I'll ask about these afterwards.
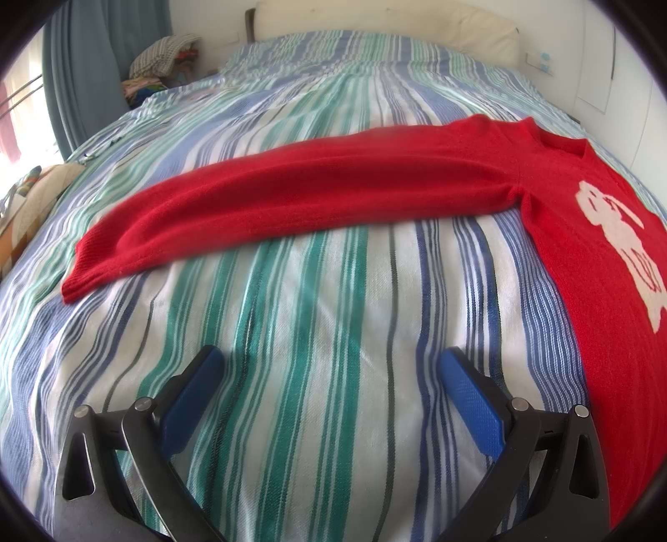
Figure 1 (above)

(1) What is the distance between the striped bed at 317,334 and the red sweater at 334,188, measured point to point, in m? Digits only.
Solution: 0.08
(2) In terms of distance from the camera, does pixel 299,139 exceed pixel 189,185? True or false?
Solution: True
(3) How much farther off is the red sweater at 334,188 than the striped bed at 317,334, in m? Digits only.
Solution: 0.05
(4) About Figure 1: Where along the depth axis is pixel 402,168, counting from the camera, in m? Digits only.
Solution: 0.14
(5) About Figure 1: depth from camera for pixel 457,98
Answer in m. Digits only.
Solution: 0.34
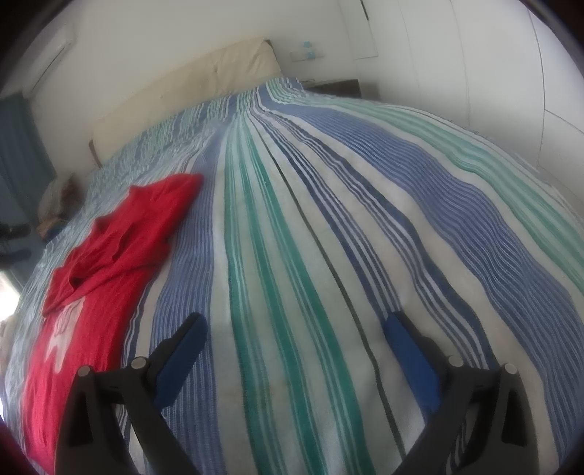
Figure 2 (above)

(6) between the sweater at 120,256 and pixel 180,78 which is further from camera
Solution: pixel 180,78
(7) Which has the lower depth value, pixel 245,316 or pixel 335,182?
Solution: pixel 245,316
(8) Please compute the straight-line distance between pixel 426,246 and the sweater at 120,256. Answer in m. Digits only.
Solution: 0.29
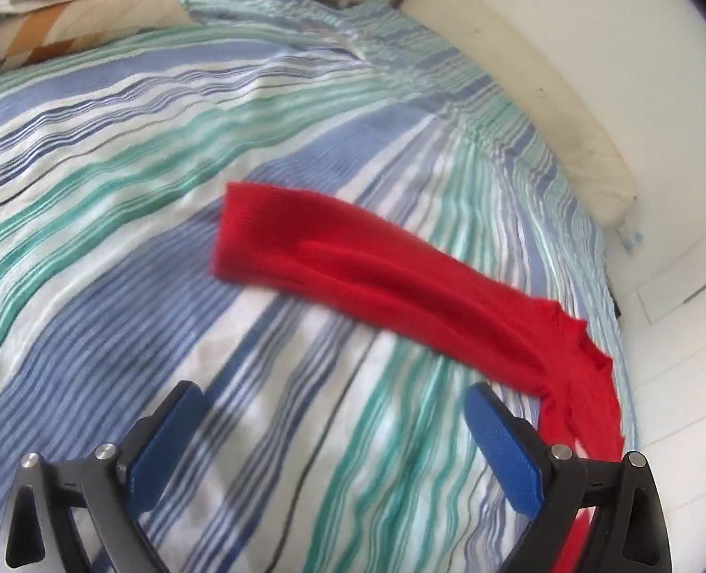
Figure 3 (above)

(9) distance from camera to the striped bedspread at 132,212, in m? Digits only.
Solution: 0.12
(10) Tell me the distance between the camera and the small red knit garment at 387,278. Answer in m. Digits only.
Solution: 0.19
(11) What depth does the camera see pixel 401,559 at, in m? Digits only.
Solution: 0.11
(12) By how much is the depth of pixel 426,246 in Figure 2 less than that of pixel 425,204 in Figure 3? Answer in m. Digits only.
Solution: 0.18
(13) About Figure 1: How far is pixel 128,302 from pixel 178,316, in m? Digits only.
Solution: 0.04
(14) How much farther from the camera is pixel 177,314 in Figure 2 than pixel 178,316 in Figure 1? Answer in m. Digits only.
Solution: 0.03
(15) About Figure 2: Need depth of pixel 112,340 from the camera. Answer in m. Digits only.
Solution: 0.11
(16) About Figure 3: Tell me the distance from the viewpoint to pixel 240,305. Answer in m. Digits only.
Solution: 0.13
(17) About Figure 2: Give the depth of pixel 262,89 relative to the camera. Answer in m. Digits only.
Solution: 1.06
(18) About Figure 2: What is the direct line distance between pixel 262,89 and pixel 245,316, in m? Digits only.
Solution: 1.37
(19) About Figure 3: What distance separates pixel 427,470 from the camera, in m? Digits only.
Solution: 0.14
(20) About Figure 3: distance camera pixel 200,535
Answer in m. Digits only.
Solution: 0.07
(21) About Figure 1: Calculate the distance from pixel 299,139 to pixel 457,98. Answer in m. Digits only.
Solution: 0.37
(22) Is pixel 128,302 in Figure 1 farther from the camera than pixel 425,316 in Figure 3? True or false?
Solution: False
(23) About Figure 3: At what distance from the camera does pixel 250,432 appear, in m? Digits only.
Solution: 0.11
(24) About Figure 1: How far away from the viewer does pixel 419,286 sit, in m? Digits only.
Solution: 0.10
